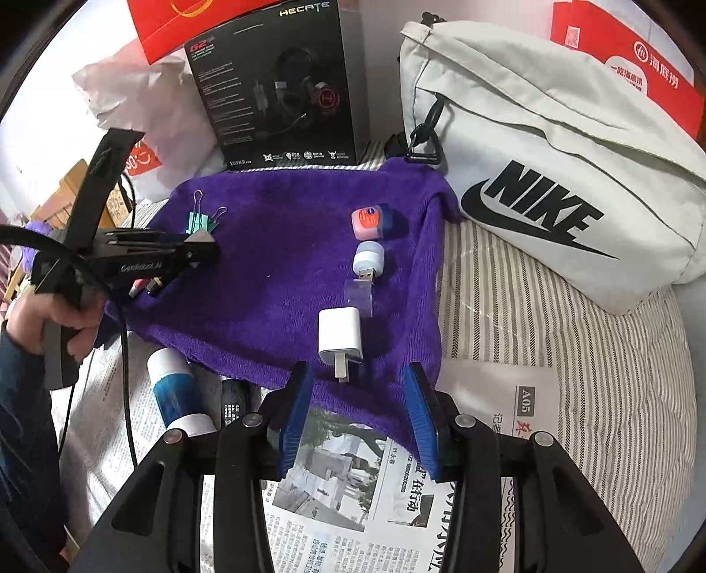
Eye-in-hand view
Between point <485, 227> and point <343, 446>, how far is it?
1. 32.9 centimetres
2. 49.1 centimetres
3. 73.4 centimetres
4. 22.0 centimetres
4.
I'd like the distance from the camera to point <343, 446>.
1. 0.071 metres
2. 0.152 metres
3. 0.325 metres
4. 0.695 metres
2.
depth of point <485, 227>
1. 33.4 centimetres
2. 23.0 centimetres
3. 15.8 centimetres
2.
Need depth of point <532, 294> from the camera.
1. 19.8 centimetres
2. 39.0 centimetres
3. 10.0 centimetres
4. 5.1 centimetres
1.
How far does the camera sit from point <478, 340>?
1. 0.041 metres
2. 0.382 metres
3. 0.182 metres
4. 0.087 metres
3.
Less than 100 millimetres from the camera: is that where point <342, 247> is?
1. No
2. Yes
1.
